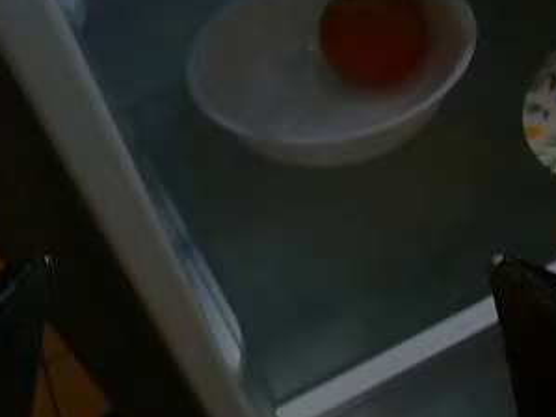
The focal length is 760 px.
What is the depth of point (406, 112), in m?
0.389
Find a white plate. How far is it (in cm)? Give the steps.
Pixel: (263, 82)
Edge pixels: (188, 64), (467, 64)
Size in the image = 467 − 188 = 279 px
Actual size ≈ 15.3 cm
Depth = focal length × actual size / size in the image = 760 × 15.3 / 279 = 41.7 cm
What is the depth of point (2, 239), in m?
0.183
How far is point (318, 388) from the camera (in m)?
0.348
